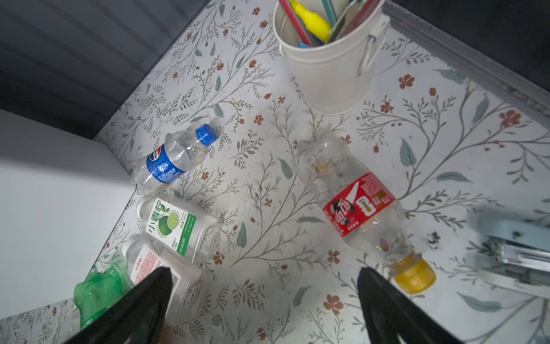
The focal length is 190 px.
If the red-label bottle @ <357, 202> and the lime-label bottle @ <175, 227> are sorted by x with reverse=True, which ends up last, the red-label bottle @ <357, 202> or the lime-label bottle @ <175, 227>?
the lime-label bottle
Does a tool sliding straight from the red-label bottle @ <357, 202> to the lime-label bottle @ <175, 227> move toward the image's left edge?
yes
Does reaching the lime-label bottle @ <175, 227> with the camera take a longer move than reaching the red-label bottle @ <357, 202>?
yes
